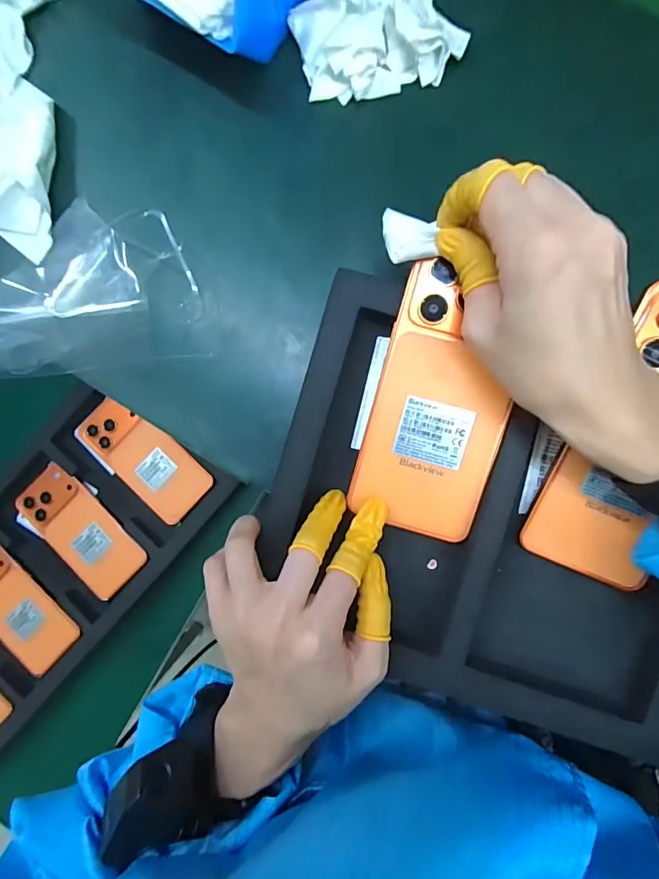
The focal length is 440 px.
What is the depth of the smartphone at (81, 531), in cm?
51.3
